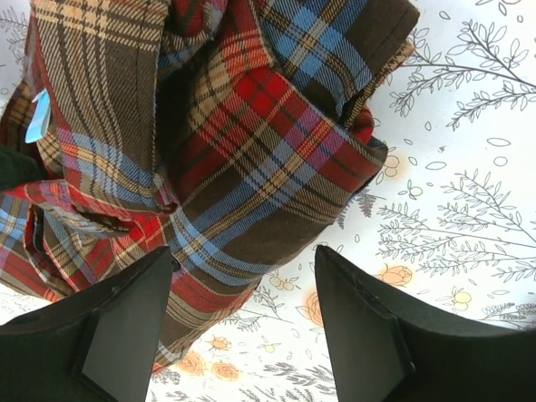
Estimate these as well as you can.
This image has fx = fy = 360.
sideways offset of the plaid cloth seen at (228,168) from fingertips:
0.7 centimeters to the left
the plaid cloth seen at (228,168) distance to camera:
15.6 centimeters
